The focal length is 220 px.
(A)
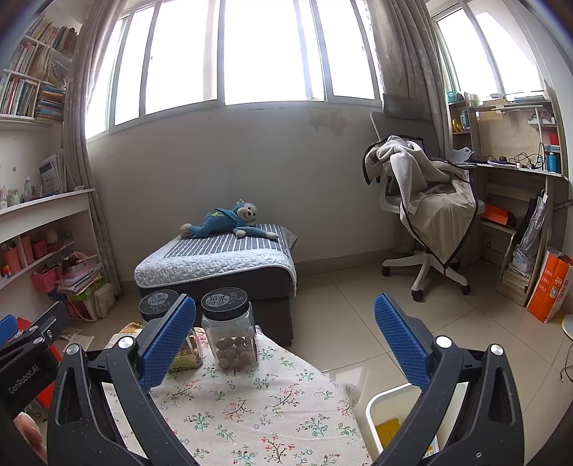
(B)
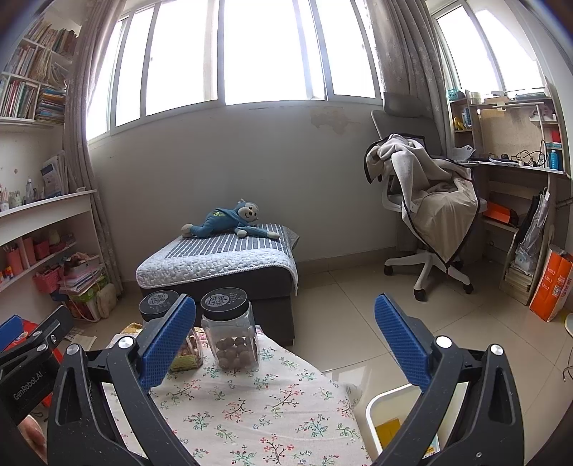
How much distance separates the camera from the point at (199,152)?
110.3 cm
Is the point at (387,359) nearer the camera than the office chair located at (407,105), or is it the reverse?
the point at (387,359)
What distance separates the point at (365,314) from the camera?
91.3 cm
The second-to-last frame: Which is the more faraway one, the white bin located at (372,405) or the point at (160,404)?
the white bin located at (372,405)
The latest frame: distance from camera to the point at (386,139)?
101.2 cm
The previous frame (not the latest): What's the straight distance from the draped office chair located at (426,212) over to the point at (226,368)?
89.5 cm
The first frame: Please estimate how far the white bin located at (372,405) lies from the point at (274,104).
143.7 cm
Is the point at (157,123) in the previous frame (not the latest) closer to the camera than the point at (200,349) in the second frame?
no
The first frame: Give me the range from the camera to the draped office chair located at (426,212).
79.0 cm
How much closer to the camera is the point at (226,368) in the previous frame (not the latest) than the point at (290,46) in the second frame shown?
66.0 cm
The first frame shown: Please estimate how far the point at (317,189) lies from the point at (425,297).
85.7 cm
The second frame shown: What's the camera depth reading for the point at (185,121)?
104.5 cm
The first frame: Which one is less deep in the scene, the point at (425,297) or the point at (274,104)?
the point at (425,297)
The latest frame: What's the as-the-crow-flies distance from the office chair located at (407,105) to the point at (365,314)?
125.5 cm
